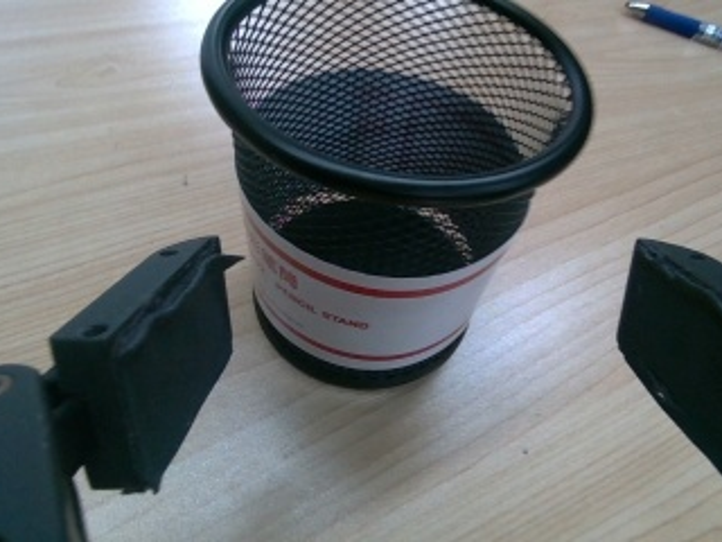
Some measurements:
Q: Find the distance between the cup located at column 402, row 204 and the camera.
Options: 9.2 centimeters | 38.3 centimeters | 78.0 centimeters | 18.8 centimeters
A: 9.2 centimeters
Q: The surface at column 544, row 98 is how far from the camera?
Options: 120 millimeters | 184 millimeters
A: 120 millimeters
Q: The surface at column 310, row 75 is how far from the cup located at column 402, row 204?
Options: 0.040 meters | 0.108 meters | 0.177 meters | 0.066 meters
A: 0.066 meters
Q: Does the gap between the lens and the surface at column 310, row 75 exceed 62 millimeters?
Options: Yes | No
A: Yes
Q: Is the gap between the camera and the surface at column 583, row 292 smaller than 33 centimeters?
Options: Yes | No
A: Yes
